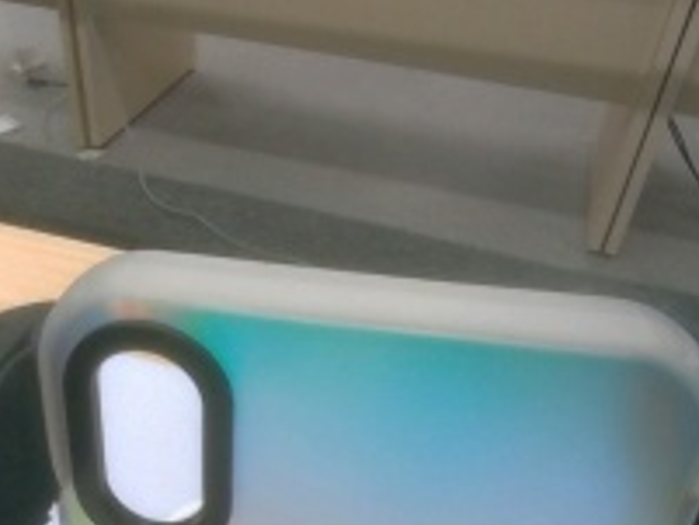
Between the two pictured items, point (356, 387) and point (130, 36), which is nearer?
point (356, 387)

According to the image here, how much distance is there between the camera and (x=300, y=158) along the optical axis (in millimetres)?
1840

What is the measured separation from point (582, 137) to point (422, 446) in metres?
2.149

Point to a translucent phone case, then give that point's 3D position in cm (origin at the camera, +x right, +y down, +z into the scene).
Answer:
(377, 485), at (0.3, 2.4, 8.0)

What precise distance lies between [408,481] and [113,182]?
1692 mm

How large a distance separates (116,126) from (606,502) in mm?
1882

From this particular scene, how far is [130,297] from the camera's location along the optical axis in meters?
0.073

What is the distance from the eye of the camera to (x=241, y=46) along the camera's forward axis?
2372 mm

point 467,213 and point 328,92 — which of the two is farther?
point 328,92

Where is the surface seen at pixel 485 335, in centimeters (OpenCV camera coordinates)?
(1.3, 0.7, 7.3)

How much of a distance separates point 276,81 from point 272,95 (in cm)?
9.0

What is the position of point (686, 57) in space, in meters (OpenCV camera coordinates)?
(0.578, -0.353, 1.378)

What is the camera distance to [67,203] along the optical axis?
1.588 meters

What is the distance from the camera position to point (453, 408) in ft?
0.249

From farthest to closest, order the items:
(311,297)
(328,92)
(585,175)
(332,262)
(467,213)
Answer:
1. (328,92)
2. (585,175)
3. (467,213)
4. (332,262)
5. (311,297)

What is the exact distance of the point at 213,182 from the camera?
5.618ft

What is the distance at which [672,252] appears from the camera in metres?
1.682

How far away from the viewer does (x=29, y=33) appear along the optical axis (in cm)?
229.4
